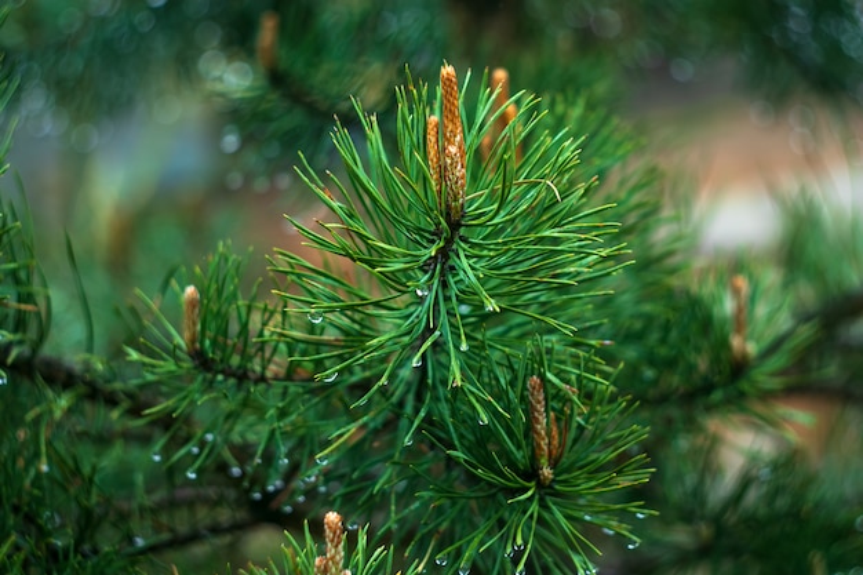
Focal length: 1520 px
(1) The spot at (745, 370) vs the conifer sprig at (447, 237): how much deeper into the scene is the first in cm? Format: JSON
Solution: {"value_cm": 12.9}
(2) Depth reading at the pine bud at (454, 145) in cm? Format: JSON
Solution: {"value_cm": 41.7}
(3) ok so the spot at (647, 384) and the spot at (561, 199), which one is further away from the camera in this shot
Format: JSON
Solution: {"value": "spot at (647, 384)"}
